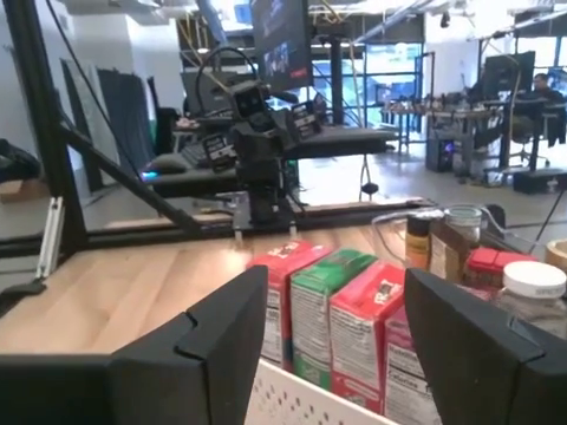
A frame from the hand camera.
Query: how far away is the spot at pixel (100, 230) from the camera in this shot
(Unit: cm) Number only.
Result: 80.6
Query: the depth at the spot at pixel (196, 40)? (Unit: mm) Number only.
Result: 5163
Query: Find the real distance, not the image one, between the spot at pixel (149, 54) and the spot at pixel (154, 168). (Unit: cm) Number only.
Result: 486.0
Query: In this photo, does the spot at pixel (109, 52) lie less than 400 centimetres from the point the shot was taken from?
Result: No.
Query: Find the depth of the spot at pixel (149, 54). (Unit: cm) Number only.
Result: 532.6
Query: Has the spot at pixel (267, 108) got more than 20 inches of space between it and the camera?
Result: Yes.
